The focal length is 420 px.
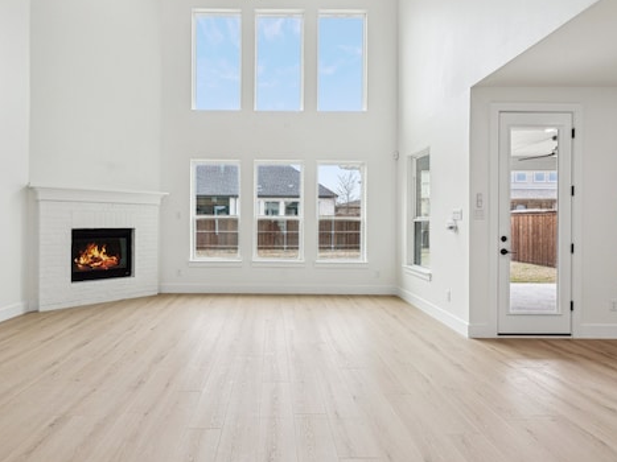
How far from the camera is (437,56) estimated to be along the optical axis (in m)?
5.33

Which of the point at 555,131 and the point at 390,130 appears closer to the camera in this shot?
the point at 555,131

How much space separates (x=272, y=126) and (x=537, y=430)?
5695 mm

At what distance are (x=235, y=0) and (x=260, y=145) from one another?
8.19 ft

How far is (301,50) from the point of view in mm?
7130

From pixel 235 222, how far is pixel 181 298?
1.56 m

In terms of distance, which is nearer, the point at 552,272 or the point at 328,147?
the point at 552,272

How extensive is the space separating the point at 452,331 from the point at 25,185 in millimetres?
5542

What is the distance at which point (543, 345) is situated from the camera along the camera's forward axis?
4401 millimetres

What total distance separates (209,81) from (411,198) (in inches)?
154

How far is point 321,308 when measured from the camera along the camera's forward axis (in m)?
5.95

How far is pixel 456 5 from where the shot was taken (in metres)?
4.77

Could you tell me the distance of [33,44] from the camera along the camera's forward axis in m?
5.16

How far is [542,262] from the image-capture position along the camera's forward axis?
4.66 metres

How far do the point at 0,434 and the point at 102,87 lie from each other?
5.23m

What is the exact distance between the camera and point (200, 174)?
23.1 ft

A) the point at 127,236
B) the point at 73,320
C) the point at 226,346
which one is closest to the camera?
the point at 226,346

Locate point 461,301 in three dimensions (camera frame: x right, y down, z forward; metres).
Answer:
(1.65, 0.77, 4.74)

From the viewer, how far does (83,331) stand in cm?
440

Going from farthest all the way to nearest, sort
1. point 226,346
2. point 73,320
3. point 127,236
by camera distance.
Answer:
1. point 127,236
2. point 73,320
3. point 226,346

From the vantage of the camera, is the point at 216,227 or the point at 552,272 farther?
the point at 216,227

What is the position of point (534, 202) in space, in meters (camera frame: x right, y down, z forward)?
(2.36, -0.31, 4.63)

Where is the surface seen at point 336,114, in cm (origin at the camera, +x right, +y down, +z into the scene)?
(45, -199, 713)
